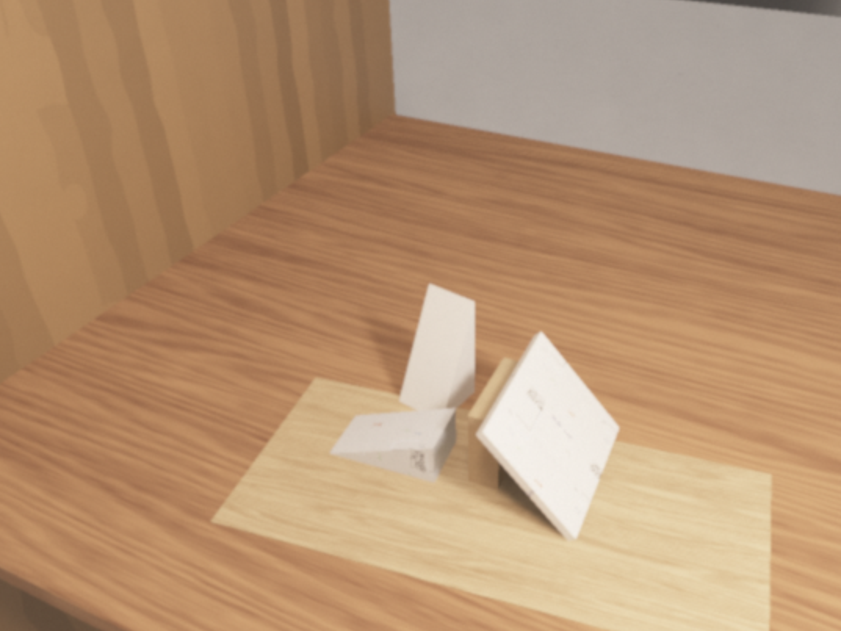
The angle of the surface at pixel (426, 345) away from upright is 26 degrees.
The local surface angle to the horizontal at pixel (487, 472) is 90 degrees.
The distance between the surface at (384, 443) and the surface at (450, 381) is 0.107 meters.
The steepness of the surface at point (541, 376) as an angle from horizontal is 47 degrees.
